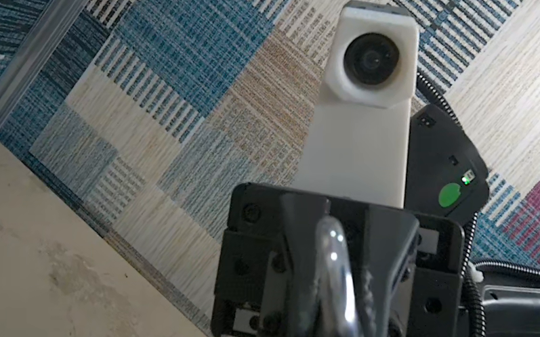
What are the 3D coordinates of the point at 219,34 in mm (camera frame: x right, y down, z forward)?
(-83, -214, 764)

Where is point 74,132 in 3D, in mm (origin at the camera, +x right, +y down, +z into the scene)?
(-345, -64, 843)

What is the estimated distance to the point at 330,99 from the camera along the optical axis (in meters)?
0.184

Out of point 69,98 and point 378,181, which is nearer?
point 378,181

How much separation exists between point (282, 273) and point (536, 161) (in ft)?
2.206

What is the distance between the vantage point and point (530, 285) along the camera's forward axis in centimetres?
41.7

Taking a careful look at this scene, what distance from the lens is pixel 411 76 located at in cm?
17.3

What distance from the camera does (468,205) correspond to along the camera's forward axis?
270 mm

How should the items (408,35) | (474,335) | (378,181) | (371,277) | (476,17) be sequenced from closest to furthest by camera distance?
1. (371,277)
2. (408,35)
3. (378,181)
4. (474,335)
5. (476,17)

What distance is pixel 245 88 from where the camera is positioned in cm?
77.1

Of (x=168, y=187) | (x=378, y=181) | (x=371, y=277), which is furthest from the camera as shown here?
(x=168, y=187)

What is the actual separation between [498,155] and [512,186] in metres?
0.053

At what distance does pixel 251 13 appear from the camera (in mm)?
747

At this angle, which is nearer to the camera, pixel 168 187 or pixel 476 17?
pixel 476 17

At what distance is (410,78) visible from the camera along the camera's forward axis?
0.567ft

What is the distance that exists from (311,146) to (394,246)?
0.184 feet

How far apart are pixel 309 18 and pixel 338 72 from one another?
591mm

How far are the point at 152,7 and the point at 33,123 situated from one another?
0.295 meters

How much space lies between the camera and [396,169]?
7.41 inches

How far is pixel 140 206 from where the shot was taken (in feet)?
2.765

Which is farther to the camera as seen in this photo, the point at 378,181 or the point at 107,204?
the point at 107,204

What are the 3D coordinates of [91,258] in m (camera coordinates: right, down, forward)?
(-0.269, 0.125, 0.732)

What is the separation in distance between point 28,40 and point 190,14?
0.280 meters
